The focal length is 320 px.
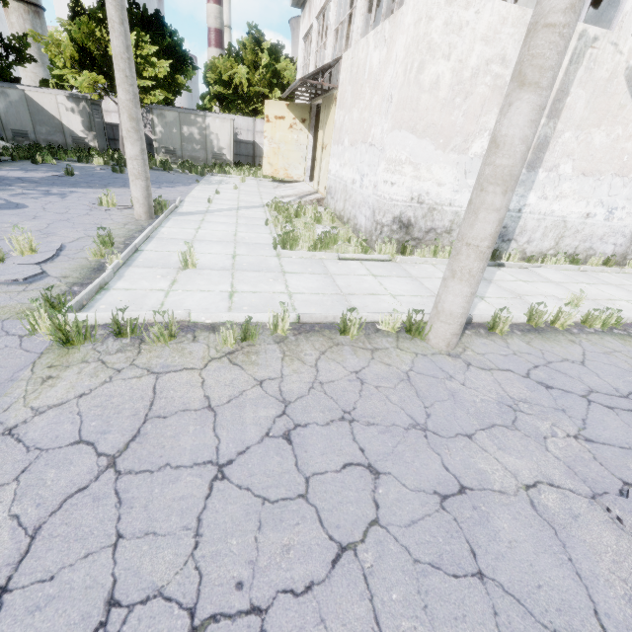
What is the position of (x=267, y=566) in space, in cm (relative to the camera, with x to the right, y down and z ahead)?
(-31, 160, 202)

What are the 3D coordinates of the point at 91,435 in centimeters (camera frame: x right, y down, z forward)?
(-191, 102, 269)

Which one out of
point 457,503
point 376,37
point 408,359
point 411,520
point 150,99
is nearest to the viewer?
point 411,520

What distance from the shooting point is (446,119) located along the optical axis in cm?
732

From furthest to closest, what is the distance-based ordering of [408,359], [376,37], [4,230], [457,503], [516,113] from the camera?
1. [376,37]
2. [4,230]
3. [408,359]
4. [516,113]
5. [457,503]

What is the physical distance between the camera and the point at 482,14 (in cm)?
648

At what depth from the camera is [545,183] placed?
8.59 meters

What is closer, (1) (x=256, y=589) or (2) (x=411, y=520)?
(1) (x=256, y=589)

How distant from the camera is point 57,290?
189 inches

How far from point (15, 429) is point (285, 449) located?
2286 mm

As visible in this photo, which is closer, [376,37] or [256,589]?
[256,589]

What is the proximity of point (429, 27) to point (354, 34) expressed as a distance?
532cm

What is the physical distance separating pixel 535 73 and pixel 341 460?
163 inches

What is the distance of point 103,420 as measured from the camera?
2.85m

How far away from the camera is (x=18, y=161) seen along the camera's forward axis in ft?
50.9

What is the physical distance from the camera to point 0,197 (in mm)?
9227

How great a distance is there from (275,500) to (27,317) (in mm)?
3599

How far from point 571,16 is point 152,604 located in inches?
219

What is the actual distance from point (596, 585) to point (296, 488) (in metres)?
2.13

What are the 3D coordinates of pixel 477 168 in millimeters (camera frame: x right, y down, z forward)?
(4099, -3748, 8023)

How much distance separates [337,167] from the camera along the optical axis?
12133 mm

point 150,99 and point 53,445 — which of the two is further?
point 150,99

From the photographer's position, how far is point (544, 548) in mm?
2309
